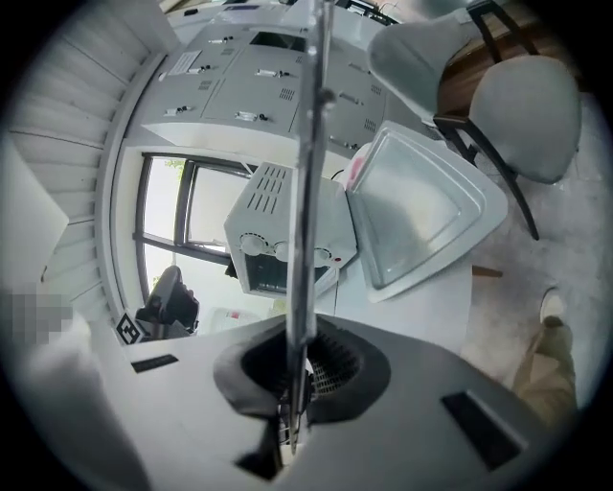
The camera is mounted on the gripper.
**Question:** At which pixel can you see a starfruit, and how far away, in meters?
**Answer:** Not visible

